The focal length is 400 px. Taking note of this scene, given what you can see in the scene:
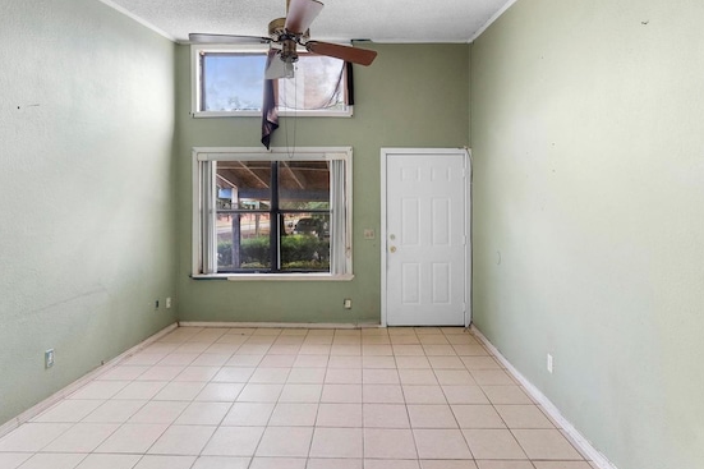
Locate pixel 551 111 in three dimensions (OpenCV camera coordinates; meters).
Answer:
(1.37, -0.84, 2.67)

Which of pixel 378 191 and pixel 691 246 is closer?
pixel 691 246

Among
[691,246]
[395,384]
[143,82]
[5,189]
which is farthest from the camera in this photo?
[143,82]

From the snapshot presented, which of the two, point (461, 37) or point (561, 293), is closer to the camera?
point (561, 293)

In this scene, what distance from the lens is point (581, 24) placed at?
229cm

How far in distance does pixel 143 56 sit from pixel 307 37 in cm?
245

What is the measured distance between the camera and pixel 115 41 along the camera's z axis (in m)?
3.52

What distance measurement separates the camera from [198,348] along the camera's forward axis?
3965mm

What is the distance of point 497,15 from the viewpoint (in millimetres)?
3582

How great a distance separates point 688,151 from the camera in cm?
157

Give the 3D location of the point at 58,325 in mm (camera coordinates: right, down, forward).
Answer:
(-2116, 652, 2936)

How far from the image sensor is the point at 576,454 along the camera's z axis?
2.24 metres

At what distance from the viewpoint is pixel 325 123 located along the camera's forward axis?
4488 mm

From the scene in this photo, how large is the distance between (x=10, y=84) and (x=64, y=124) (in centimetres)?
44

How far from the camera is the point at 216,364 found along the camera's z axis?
11.6 feet

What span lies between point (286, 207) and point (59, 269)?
2.24 meters

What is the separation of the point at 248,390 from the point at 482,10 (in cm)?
379

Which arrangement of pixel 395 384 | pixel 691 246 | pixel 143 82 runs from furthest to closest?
1. pixel 143 82
2. pixel 395 384
3. pixel 691 246

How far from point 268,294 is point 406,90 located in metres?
2.81

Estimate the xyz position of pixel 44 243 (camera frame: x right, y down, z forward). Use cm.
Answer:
(-212, 6, 281)

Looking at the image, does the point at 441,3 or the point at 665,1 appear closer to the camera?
the point at 665,1

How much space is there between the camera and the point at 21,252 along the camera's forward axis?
103 inches

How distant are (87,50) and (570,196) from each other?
3752 millimetres
